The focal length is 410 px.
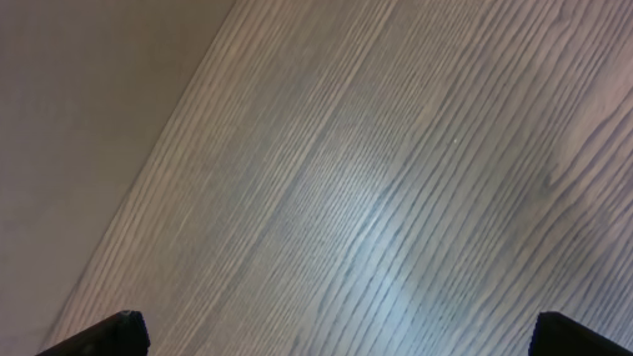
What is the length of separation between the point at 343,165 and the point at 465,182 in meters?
0.115

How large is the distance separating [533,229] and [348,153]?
18.0cm

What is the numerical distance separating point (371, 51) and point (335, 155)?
0.360 ft

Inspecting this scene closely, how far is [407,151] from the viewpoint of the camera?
1.255 ft

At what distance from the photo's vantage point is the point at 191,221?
0.442 meters

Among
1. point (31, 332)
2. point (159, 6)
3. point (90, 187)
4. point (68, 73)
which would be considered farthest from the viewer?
point (31, 332)

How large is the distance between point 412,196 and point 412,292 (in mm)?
88

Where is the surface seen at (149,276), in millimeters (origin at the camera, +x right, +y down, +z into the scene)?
(-184, 109, 450)

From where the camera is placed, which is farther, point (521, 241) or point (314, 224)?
point (314, 224)

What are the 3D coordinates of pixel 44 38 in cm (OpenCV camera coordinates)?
(-20.5, -10.6, 31.4)

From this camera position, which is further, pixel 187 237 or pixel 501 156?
pixel 187 237

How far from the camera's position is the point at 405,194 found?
378 mm

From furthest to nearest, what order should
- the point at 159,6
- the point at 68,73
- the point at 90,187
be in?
the point at 90,187, the point at 159,6, the point at 68,73

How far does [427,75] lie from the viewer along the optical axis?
38.6 cm

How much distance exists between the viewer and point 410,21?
39.7 cm

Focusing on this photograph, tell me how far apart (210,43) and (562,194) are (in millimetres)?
388

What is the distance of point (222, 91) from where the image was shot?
1.474 feet

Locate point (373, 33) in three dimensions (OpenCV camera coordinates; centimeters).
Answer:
(5.8, -14.5, 40.7)

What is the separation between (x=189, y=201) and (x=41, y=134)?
0.486 feet

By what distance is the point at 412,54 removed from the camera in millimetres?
392

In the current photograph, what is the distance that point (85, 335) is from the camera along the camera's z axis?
79 mm

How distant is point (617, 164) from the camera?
1.079 ft

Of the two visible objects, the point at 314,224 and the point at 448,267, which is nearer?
the point at 448,267
